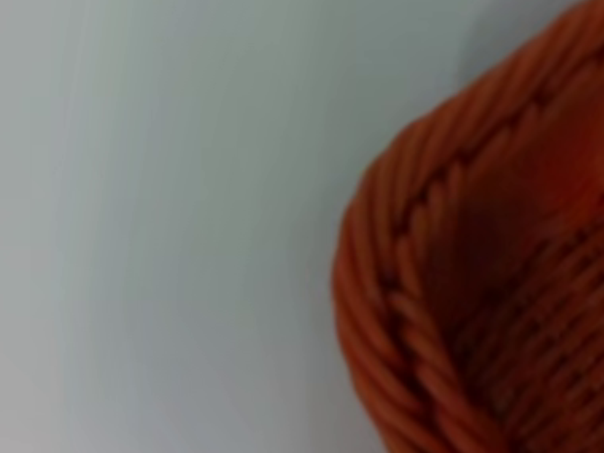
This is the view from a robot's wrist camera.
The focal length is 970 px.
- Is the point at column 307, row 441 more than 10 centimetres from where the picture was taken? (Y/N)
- Y
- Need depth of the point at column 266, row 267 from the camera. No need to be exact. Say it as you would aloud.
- twenty-five centimetres
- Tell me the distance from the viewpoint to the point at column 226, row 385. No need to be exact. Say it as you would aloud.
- twenty-four centimetres
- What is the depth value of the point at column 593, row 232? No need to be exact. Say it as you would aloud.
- twenty-six centimetres
